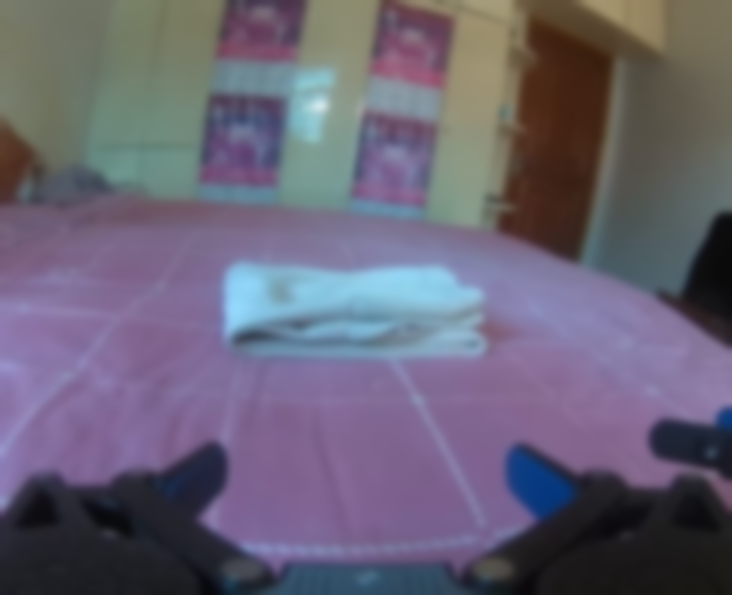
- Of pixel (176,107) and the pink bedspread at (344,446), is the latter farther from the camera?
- no
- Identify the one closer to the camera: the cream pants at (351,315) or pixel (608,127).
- the cream pants at (351,315)
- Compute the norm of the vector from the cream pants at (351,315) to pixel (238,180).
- approx. 5.9 ft
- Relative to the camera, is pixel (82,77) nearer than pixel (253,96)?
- yes
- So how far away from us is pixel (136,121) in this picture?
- approx. 5.9 ft
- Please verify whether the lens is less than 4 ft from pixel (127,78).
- no
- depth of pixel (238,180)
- approx. 6.7 ft
